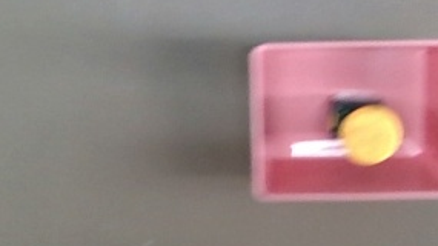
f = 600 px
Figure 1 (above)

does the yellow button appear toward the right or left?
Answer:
right
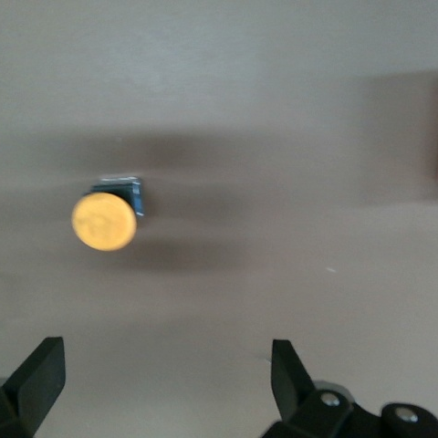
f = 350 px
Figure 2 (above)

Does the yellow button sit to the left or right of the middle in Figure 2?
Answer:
left
